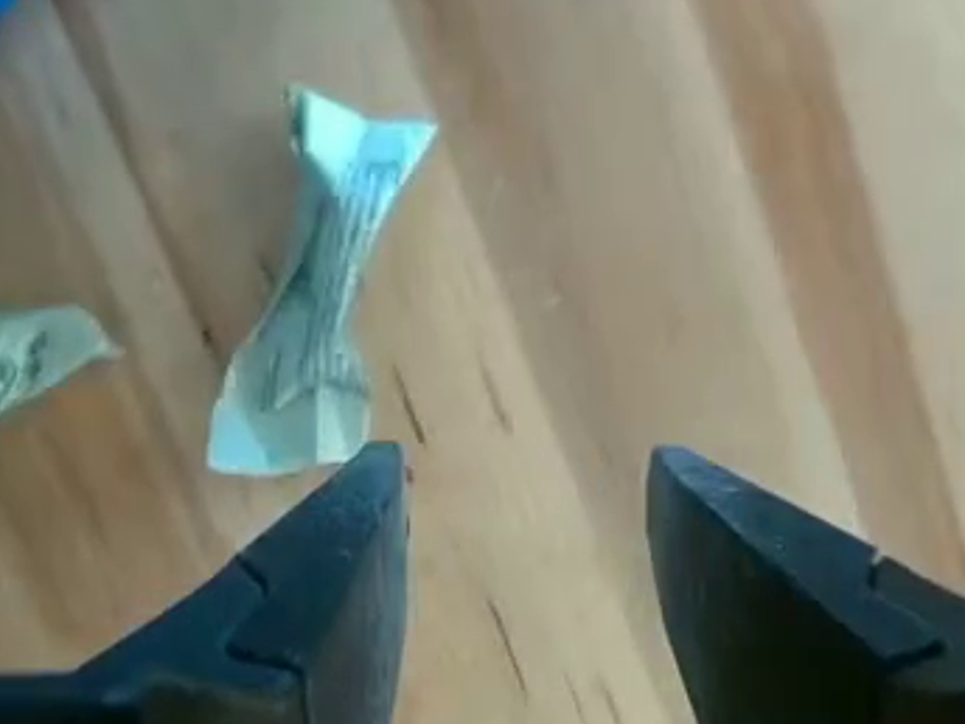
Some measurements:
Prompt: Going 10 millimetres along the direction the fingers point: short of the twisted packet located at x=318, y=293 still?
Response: yep

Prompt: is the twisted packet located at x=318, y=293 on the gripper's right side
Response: nope

